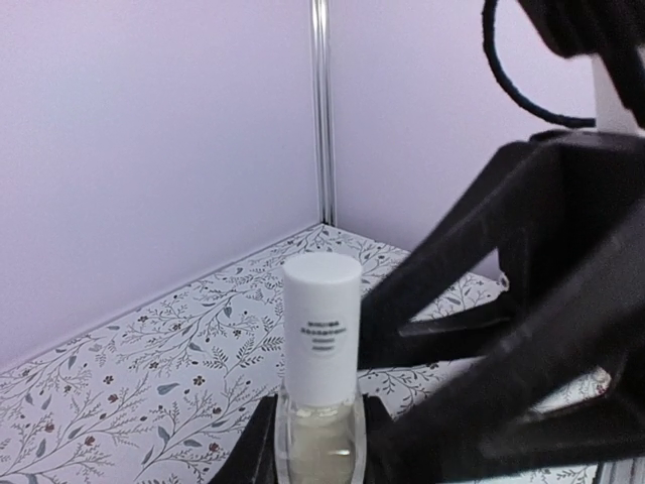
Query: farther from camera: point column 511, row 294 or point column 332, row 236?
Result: point column 332, row 236
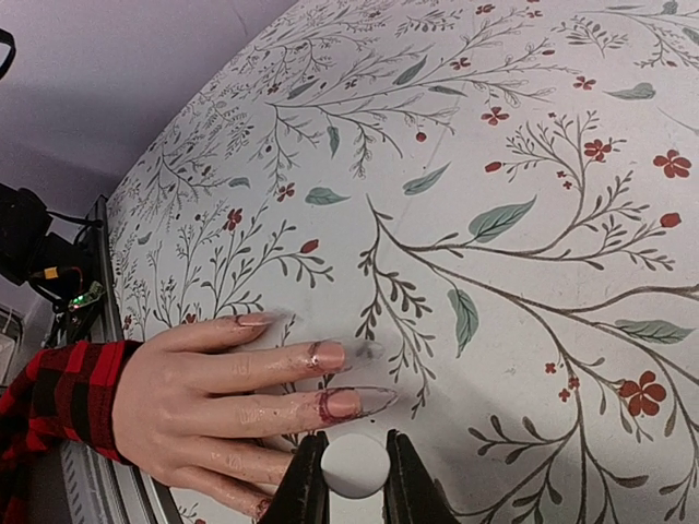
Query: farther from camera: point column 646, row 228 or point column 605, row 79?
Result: point column 605, row 79
